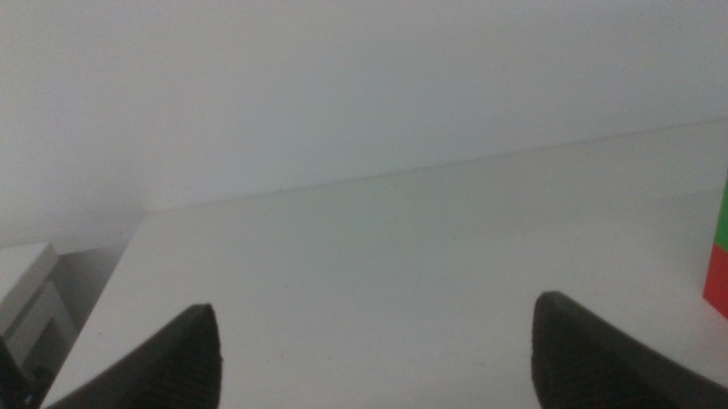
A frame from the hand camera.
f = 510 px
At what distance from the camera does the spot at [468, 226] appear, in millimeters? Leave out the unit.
522
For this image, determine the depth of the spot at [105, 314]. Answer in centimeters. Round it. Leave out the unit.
47
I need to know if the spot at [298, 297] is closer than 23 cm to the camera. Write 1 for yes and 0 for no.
0
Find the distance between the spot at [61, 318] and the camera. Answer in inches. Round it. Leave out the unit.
24
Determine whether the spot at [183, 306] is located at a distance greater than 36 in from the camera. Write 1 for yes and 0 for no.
0
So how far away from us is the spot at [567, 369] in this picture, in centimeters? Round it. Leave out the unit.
10
